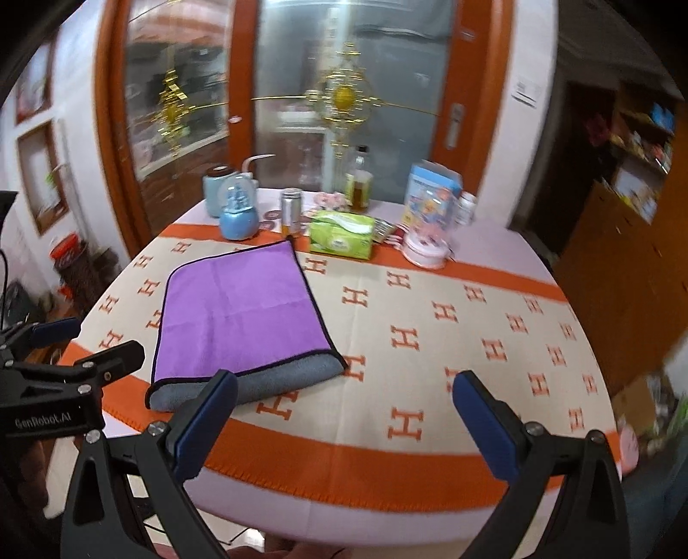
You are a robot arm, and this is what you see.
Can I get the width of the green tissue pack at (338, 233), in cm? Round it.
13cm

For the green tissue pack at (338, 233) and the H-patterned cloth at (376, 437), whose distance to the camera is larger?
the green tissue pack

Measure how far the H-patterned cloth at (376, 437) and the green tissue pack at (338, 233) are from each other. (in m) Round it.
0.39m

